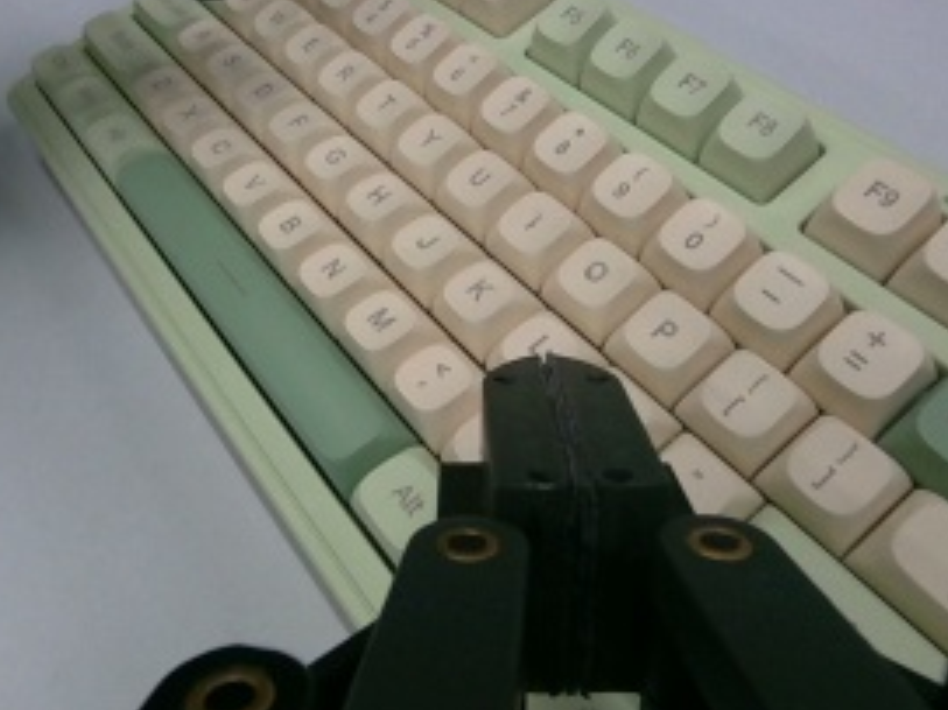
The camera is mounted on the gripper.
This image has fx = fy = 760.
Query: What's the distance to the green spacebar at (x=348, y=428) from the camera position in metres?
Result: 0.147 m
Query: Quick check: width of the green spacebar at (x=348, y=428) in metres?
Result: 0.018 m
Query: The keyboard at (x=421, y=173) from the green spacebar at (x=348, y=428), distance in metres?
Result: 0.066 m
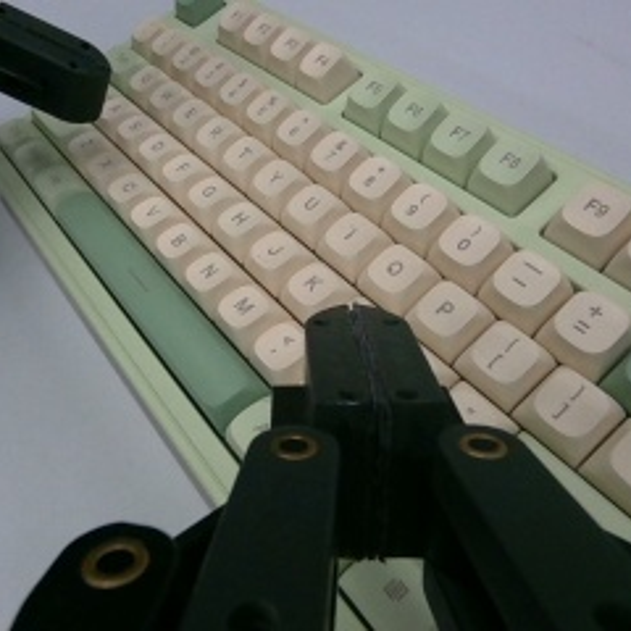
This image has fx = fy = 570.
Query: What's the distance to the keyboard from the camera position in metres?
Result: 0.188 m
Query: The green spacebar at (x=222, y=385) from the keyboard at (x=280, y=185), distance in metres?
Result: 0.071 m
